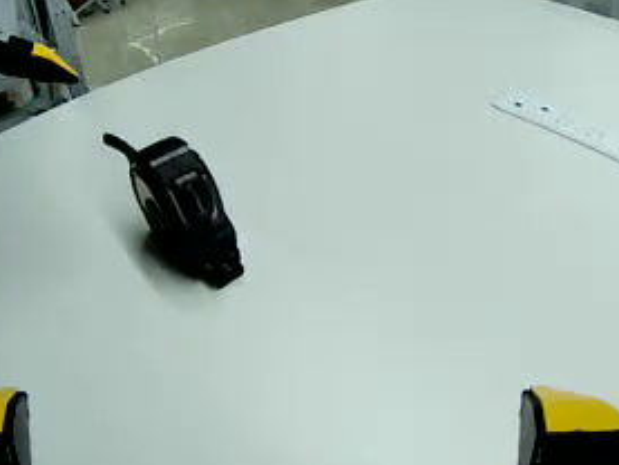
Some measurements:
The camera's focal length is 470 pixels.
Estimate, in the real 3D scene, the distance from the tape measure at (186, 213) to point (126, 200). Roughly is fine. Say it as you would aloud.
Fourteen centimetres.
For point (606, 110) and the tape measure at (186, 213), which is farther from the camera?
Point (606, 110).
What's the depth of point (450, 12) in this frame? Roughly is fine. Say it as you would aloud.
Eighty-two centimetres.
How far does point (255, 21) lie from the point of view of this shot? Roughly is fine. Say it as you would aloud.
Three hundred twenty-five centimetres.
depth from camera for point (224, 188)
Roughly is fine. Say it as you would aloud.
Forty-two centimetres.
